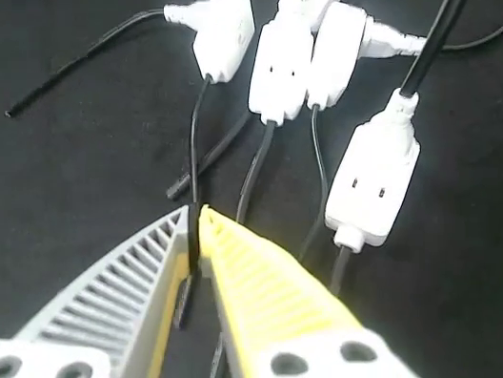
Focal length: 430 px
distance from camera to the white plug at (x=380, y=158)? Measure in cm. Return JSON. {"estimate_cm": 19}
